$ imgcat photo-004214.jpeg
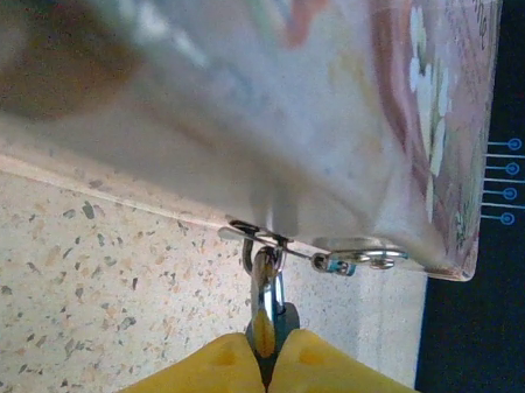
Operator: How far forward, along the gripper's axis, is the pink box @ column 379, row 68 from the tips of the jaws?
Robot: 1.6 centimetres
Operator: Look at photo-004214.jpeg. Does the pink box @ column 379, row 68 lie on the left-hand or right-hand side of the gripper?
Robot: right
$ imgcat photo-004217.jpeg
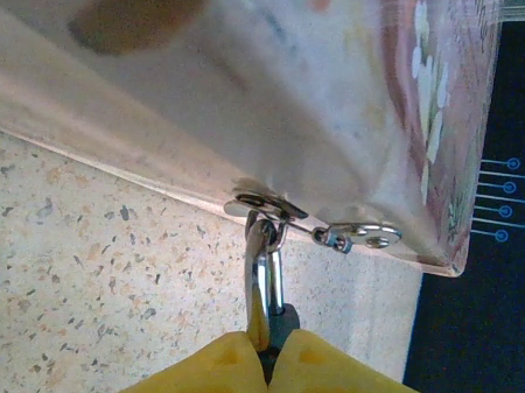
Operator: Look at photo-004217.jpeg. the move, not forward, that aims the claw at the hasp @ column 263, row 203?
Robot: left by 0.1 centimetres; up by 3.0 centimetres
